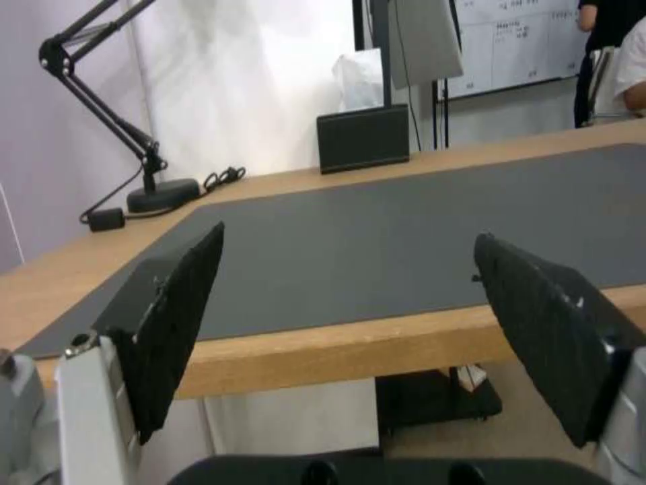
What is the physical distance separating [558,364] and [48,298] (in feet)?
1.468

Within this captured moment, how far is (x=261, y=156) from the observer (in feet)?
2.836

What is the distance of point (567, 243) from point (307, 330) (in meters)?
0.244

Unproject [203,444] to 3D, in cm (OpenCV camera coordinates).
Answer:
(-38.4, 48.9, 104.9)

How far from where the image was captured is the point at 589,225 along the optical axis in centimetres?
31.9

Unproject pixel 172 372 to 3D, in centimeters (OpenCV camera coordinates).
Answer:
(-4.3, 2.8, 9.3)

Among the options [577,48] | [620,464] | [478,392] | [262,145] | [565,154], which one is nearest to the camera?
[620,464]

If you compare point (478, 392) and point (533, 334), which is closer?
point (533, 334)

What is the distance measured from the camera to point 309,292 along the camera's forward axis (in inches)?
11.29

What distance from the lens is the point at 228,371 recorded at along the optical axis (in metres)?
0.235

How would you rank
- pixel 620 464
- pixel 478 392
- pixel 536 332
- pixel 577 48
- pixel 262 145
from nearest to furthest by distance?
pixel 620 464 < pixel 536 332 < pixel 262 145 < pixel 478 392 < pixel 577 48

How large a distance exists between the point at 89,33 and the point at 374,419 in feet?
3.524

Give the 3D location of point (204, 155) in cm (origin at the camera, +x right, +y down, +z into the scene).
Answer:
(-31.4, -17.4, 86.9)

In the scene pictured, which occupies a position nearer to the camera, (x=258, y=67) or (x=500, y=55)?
(x=258, y=67)

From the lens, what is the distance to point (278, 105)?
0.833m

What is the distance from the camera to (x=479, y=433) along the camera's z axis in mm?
1123

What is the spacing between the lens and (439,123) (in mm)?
2864

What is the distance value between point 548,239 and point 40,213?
114.6cm

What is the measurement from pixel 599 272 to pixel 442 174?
0.358m

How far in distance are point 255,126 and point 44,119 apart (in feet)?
1.787

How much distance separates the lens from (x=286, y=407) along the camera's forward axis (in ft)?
3.561

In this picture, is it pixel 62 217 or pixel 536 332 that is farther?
pixel 62 217

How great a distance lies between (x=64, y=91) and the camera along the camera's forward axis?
0.818m
